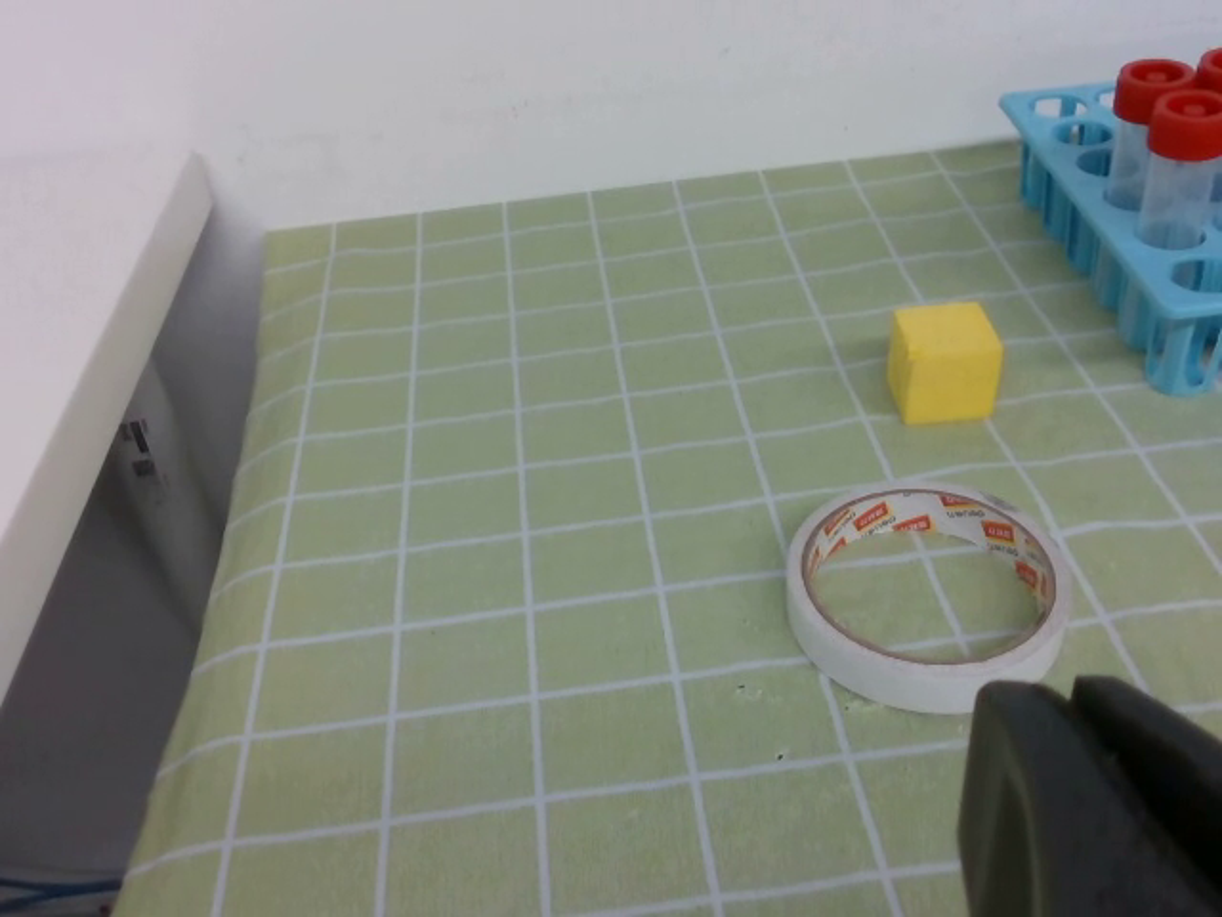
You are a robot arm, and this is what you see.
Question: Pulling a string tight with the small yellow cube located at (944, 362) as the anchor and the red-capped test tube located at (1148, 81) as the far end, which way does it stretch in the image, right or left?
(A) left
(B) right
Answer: B

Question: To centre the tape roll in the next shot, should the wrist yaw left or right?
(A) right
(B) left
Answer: A

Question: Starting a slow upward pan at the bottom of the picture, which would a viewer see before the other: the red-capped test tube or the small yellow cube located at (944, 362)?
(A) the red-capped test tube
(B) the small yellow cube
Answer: B

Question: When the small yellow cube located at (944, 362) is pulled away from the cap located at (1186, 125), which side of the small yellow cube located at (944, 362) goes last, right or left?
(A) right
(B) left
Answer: A

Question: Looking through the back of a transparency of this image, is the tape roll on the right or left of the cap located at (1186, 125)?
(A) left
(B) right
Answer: B

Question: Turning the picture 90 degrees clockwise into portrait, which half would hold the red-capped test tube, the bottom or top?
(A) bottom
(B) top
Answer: A

